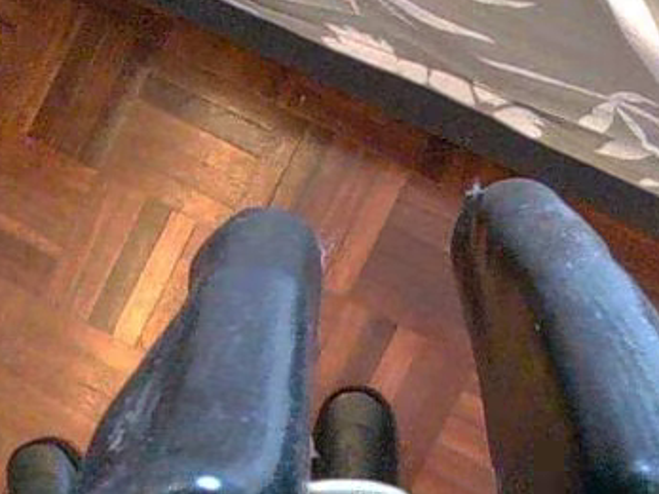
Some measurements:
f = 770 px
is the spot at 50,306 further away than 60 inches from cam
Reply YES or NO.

NO.

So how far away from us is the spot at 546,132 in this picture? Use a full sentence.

The spot at 546,132 sits 18 inches from the camera.

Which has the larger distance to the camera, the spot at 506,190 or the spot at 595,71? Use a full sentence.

Ranking the spot at 506,190 and the spot at 595,71 by depth, the farther comes out as the spot at 595,71.

